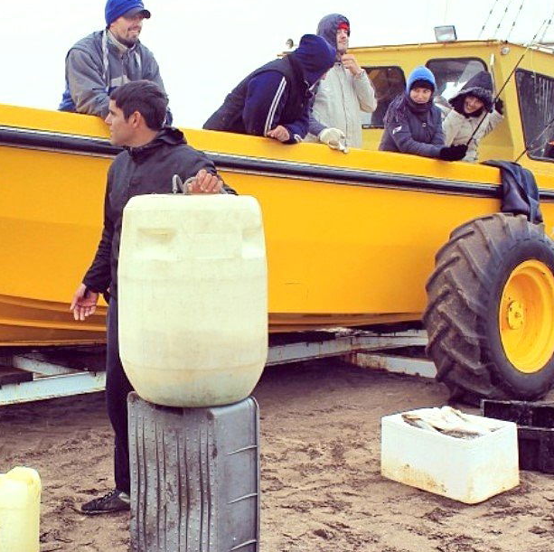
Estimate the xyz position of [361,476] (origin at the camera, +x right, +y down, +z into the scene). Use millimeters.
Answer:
(354, 835, 4108)

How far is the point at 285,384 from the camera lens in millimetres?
5970

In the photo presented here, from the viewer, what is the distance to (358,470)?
4.20 m

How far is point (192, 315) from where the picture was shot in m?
2.75

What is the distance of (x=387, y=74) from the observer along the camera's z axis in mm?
6668

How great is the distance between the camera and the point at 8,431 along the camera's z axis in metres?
4.77

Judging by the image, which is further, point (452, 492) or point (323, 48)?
point (323, 48)

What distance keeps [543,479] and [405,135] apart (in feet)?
7.43

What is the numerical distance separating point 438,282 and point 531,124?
1777 millimetres

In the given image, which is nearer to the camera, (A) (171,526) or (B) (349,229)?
(A) (171,526)

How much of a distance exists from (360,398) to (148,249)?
295 cm

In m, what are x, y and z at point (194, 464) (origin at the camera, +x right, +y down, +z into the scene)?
(-0.24, 0.55, 2.87)

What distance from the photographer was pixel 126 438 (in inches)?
136

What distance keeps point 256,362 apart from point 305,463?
4.92 feet

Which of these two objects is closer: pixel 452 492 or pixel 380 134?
pixel 452 492

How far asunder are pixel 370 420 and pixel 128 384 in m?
1.94

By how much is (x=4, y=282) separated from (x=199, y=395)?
1696mm

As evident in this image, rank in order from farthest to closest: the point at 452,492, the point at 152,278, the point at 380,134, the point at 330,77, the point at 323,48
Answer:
the point at 380,134, the point at 330,77, the point at 323,48, the point at 452,492, the point at 152,278

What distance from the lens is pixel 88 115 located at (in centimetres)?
424

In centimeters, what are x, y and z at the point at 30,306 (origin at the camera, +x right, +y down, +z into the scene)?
(-109, 14, 436)

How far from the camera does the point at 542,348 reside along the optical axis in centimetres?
555

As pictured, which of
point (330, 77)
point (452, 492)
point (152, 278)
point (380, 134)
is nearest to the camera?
point (152, 278)

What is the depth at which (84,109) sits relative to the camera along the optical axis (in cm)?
431
